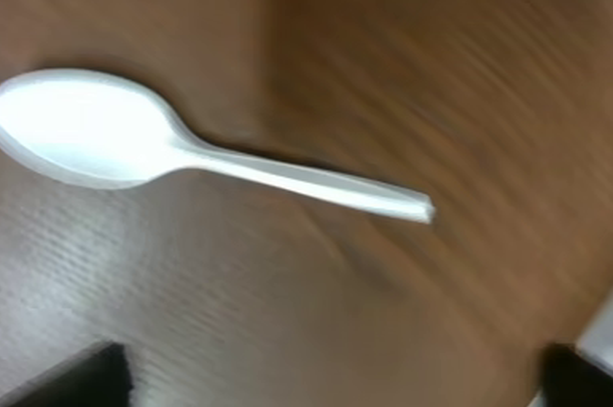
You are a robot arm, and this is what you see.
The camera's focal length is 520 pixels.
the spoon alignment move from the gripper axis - 87 millimeters left; 13 millimeters up
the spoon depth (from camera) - 182 millimeters
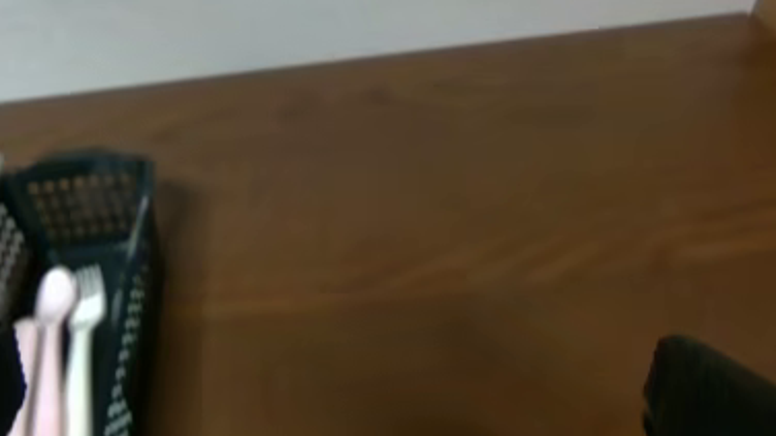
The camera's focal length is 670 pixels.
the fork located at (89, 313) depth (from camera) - 496 millimeters
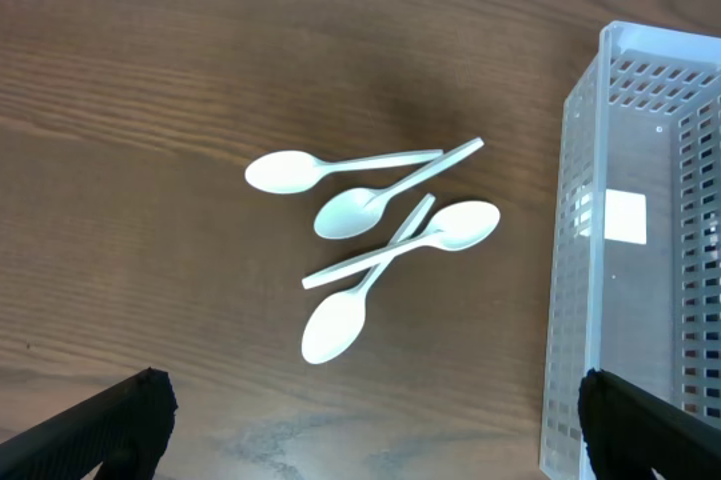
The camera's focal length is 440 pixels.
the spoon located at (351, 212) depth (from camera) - 355 millimeters
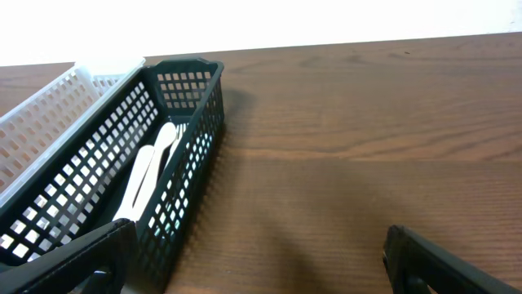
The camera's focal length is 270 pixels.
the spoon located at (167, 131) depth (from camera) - 377 millimeters
